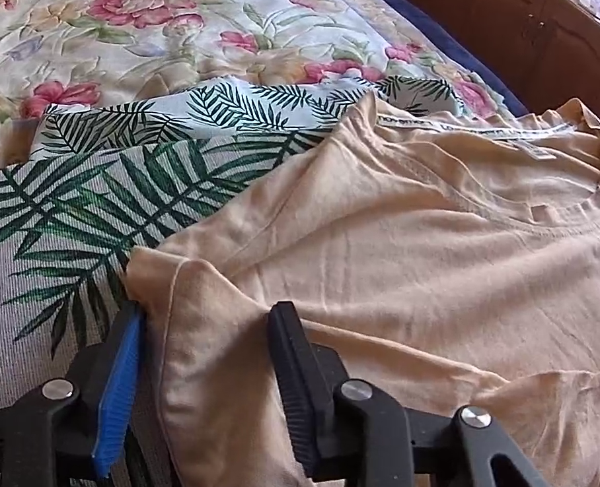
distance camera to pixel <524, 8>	110.4 cm
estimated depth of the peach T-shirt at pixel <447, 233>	16.1 cm
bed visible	1
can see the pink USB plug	0
